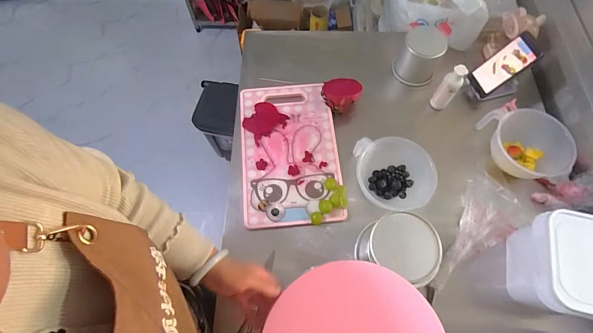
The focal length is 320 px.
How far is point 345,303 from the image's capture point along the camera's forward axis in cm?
54.0

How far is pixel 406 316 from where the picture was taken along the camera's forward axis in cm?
52.4

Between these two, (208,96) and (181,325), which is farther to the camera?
(208,96)

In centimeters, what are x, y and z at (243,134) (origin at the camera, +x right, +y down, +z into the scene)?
(-12.9, -7.8, 77.9)

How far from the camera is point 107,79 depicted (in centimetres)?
195.6

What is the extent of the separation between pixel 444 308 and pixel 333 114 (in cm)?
55.6

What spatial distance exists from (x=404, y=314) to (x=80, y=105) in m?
2.105

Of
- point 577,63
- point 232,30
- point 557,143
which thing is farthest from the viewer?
point 232,30

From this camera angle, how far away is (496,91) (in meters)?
0.799

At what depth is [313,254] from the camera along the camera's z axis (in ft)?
2.342

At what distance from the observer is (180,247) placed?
493 mm

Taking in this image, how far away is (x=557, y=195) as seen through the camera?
27.53 inches

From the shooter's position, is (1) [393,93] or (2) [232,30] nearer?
(1) [393,93]

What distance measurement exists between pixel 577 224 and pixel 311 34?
78.7 centimetres

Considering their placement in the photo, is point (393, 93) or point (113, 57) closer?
point (393, 93)

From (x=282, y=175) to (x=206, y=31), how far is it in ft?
5.102

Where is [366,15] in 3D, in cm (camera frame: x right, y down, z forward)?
(26.8, -58.2, 123.9)

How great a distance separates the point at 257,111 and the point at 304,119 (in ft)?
0.387

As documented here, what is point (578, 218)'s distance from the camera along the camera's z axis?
563mm

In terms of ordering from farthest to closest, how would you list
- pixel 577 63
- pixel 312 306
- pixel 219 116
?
pixel 219 116 → pixel 577 63 → pixel 312 306

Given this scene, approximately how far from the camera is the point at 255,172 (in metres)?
0.738

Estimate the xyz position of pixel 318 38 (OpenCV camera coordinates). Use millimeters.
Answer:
(67, -393, 984)

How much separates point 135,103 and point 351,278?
190.3 centimetres
